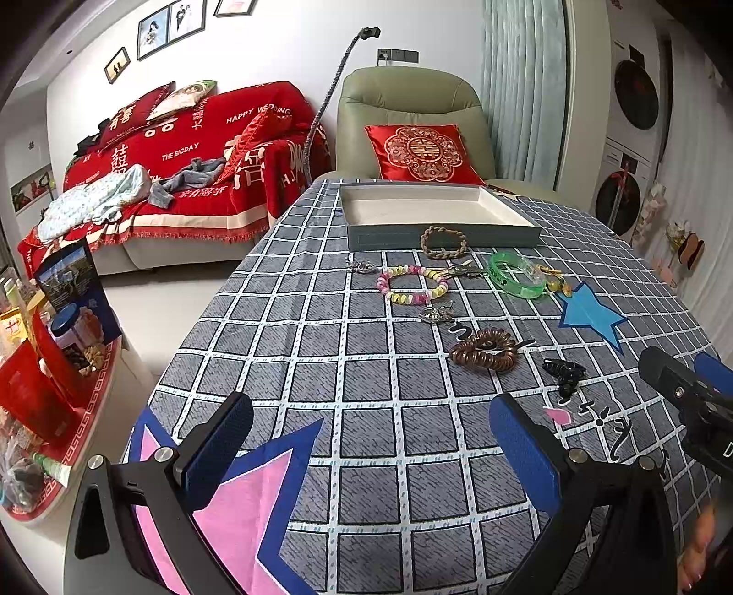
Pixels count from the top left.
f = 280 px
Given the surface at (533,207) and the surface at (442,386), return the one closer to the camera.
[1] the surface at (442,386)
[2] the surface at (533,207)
1
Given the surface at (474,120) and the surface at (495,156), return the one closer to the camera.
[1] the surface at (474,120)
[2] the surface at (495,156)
1
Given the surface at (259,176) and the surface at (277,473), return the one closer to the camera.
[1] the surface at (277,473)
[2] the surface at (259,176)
1
